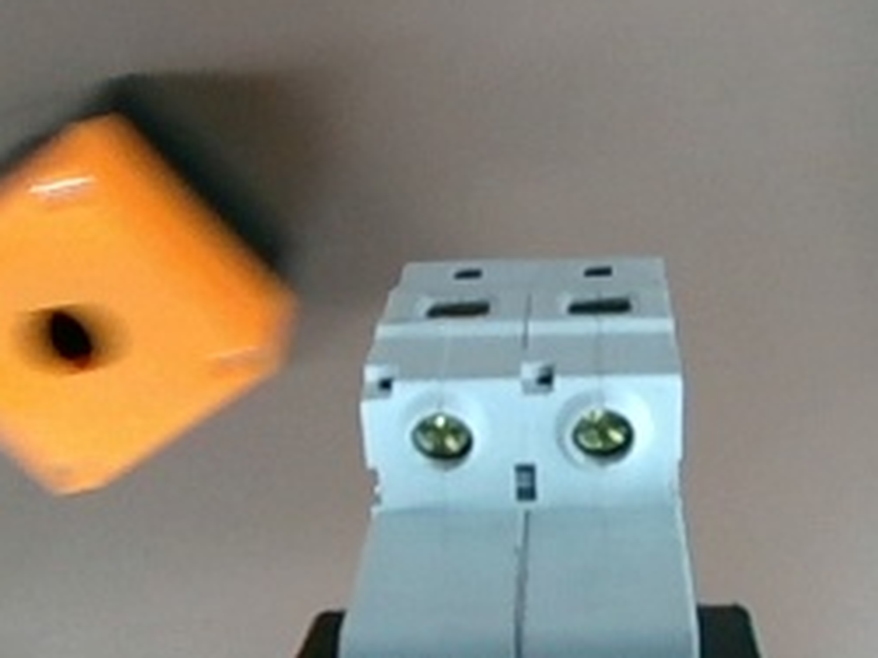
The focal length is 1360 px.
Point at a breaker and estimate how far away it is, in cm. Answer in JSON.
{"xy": [522, 617], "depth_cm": 13.8}
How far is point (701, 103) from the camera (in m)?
0.409
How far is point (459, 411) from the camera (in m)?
0.150
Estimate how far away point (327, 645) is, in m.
0.146
